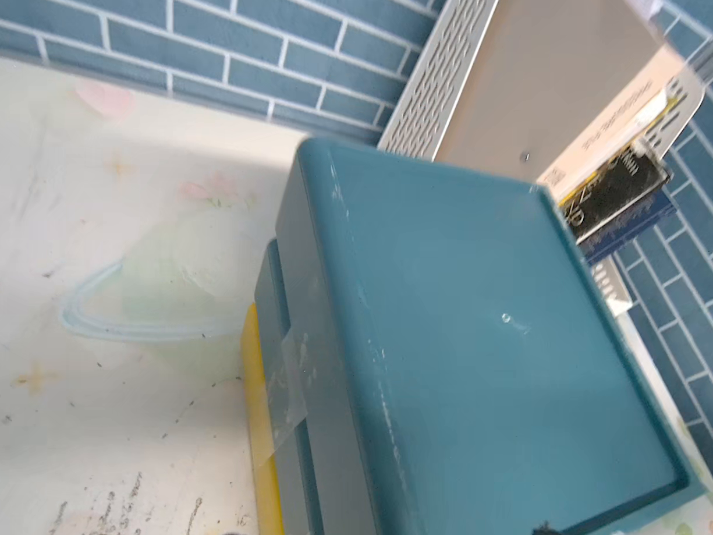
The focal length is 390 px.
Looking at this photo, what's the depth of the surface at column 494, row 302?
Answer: The depth is 20.2 centimetres.
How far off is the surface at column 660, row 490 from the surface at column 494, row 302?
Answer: Just about 12.1 centimetres.
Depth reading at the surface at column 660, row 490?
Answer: Roughly 17.4 centimetres.
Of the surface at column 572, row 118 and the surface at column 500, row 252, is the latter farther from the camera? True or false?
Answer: False
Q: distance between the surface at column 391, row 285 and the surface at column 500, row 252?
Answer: 8.5 centimetres
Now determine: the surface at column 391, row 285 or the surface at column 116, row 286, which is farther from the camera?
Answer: My answer is the surface at column 116, row 286.
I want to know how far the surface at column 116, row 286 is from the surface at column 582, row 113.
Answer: About 41.4 centimetres.
